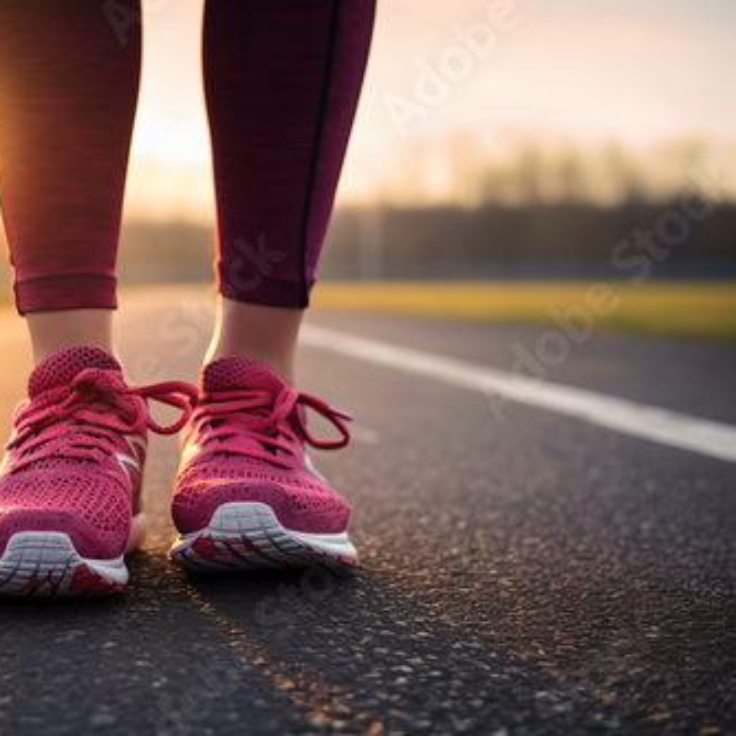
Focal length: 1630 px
What's the depth of the shoe sole near (258, 543) in this frame? Report lengths in centimetres. Digits only. -> 95.0
At what distance from the camera does point (104, 71) appear? Report lengths in centimetres. Digits only. -> 102.7
Let me know the depth of the shoe tongue near (67, 369). Report lengths in centimetres. Digits only. -> 101.3
The pink running shoe near (65, 483): more than 75 cm from the lens or not? (Y/N) -> Y
